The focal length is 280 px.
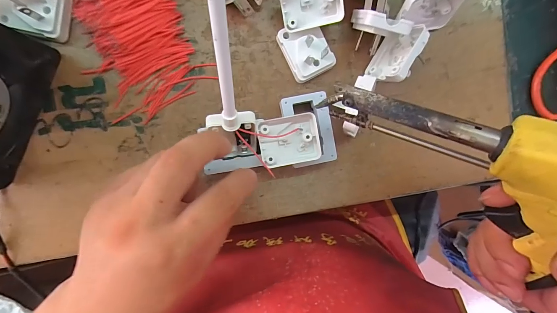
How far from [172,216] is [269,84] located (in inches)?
5.64

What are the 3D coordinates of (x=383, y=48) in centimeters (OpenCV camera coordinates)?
(9.6, -9.9, 25.5)

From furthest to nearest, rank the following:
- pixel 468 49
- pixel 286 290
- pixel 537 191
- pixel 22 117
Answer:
pixel 468 49 → pixel 22 117 → pixel 286 290 → pixel 537 191

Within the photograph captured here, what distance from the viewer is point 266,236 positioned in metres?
0.287

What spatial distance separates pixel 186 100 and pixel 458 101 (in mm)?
259

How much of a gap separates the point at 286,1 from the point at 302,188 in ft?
0.523

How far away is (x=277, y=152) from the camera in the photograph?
230 millimetres

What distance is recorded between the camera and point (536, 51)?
0.272 m

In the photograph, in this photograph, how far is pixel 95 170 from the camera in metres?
0.240

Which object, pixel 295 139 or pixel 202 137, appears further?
pixel 295 139

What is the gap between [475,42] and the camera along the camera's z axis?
0.266m

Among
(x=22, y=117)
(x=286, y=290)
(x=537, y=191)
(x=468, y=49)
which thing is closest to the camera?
(x=537, y=191)

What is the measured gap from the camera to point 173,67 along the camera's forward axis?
0.240 metres

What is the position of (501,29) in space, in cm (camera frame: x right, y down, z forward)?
(21.3, -12.2, 26.6)

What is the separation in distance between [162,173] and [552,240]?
0.714 feet

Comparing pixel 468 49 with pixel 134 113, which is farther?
pixel 468 49

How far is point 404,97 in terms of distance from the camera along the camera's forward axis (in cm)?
26.3

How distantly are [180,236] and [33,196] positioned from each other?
175mm

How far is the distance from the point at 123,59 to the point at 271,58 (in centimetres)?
12.2

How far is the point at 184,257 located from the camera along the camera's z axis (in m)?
0.156

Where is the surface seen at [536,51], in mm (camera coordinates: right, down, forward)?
(253, -103, 272)

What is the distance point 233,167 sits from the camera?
0.766ft
